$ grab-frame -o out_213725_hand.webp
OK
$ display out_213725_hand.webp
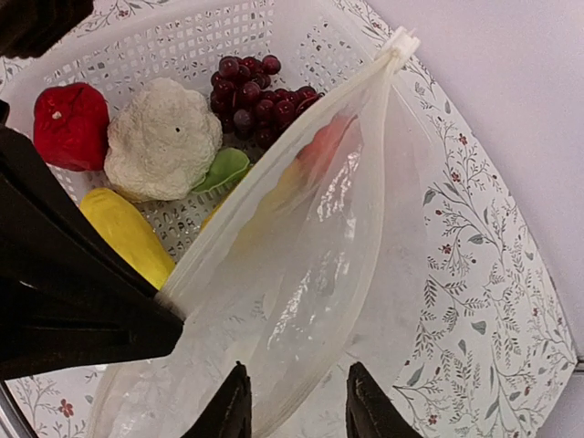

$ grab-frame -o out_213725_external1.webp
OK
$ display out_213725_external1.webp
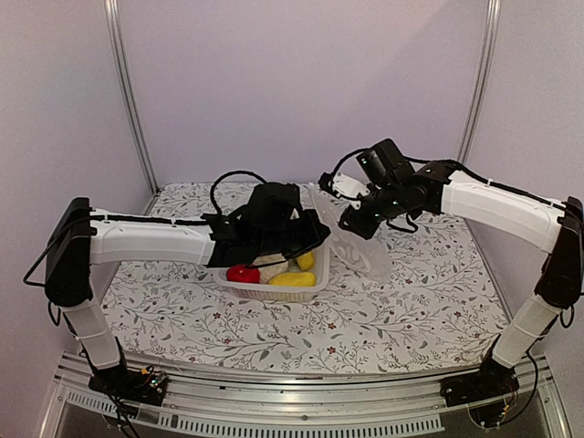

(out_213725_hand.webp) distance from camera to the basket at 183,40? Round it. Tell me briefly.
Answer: 27 cm from the camera.
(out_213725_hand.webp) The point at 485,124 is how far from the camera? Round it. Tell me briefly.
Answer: Its depth is about 42 cm.
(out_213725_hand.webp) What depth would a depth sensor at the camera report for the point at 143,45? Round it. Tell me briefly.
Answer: Depth: 24 cm.
